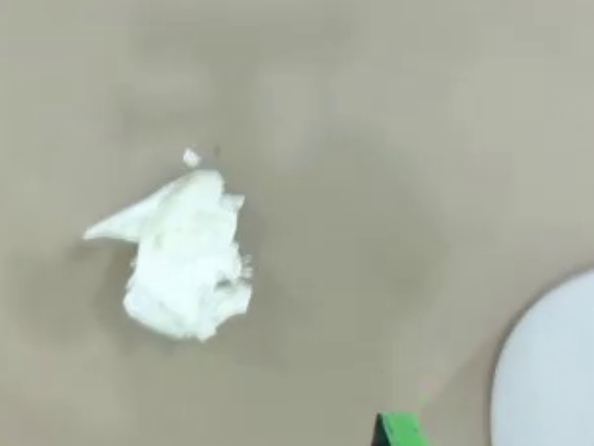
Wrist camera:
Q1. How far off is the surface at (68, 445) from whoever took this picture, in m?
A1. roughly 0.287 meters

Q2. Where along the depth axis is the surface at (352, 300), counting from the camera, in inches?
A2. roughly 11.6 inches

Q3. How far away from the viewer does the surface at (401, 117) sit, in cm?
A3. roughly 28.6 centimeters

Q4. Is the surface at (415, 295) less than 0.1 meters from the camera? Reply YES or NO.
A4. NO

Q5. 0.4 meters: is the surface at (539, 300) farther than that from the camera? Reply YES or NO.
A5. NO

